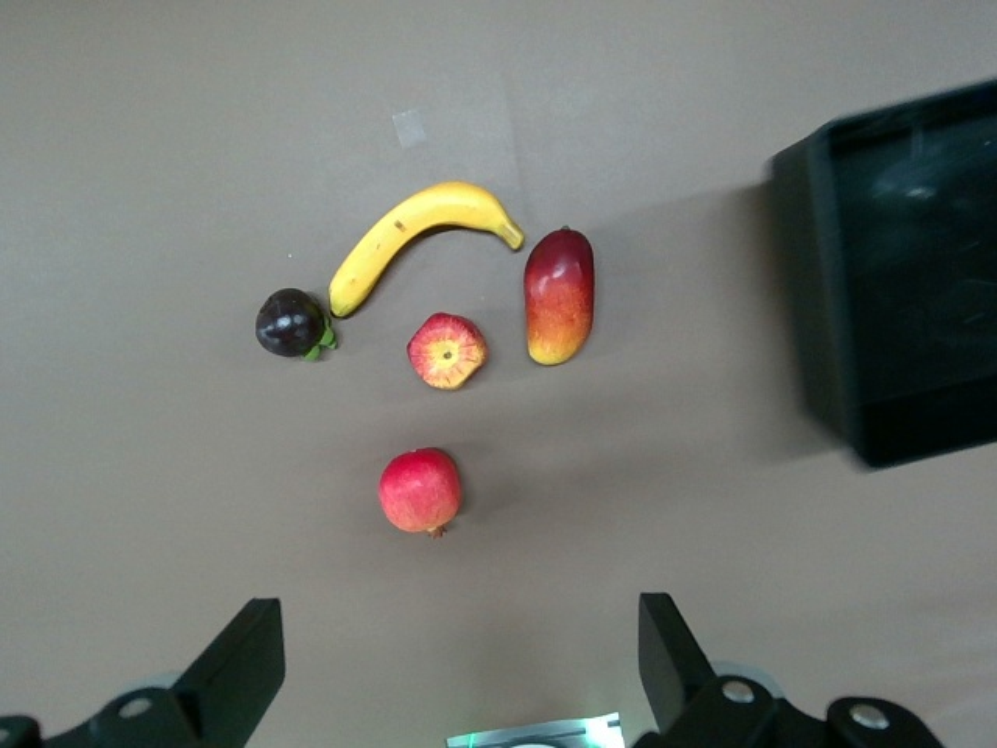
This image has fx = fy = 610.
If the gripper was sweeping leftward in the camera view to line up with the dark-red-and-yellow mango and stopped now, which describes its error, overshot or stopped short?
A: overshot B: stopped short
A
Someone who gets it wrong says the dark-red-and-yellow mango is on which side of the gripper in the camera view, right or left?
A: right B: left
B
